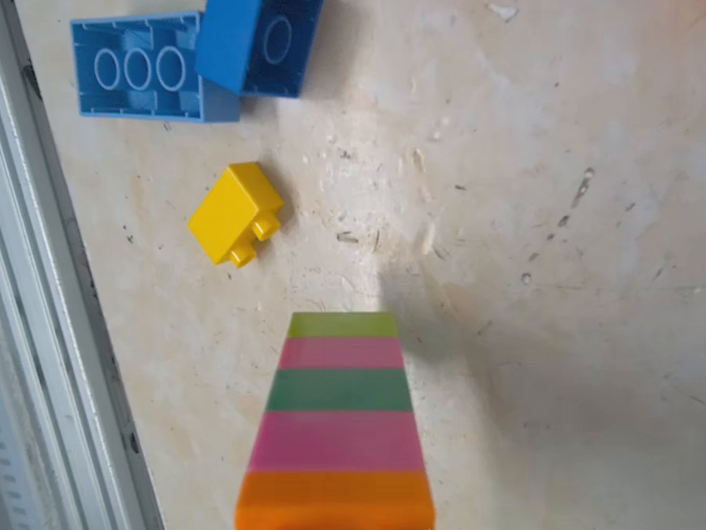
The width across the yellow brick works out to 35 mm.
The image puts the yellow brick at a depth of 192 mm.
